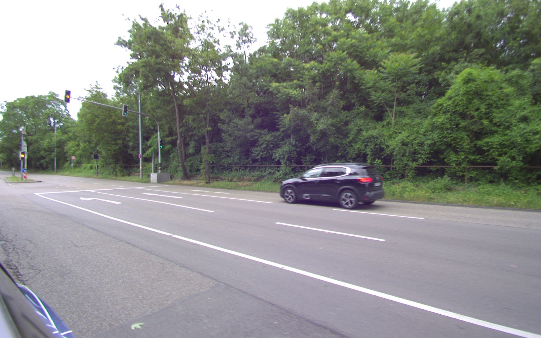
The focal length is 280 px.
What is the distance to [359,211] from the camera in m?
9.46

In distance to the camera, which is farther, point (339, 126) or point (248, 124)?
point (248, 124)

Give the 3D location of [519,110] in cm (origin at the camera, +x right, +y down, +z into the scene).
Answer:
(978, -218, 1088)

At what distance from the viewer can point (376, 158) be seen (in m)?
15.0

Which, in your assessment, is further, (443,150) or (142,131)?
(142,131)

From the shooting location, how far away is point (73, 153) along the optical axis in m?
53.9

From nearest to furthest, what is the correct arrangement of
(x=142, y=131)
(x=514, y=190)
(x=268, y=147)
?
(x=514, y=190) → (x=268, y=147) → (x=142, y=131)

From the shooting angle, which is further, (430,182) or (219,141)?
(219,141)

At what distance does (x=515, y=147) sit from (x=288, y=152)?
448 inches

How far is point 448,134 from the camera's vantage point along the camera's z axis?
12.2 m

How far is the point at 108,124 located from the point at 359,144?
110 feet

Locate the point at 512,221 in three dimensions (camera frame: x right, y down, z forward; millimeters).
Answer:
(6325, 1348, 7234)

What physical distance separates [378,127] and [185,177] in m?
17.9

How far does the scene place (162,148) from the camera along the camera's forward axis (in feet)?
93.2

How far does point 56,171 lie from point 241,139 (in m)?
55.5

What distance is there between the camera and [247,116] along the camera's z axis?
960 inches

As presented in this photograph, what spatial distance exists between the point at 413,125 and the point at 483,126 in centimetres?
293

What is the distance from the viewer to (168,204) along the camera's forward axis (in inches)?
455

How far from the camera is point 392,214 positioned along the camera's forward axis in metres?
8.78

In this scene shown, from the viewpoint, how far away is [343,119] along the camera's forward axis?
1585 centimetres

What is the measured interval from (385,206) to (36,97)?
77.6 meters

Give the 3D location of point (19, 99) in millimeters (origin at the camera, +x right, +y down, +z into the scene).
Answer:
(-62577, -17034, 71346)

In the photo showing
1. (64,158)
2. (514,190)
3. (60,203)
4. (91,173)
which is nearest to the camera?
(514,190)
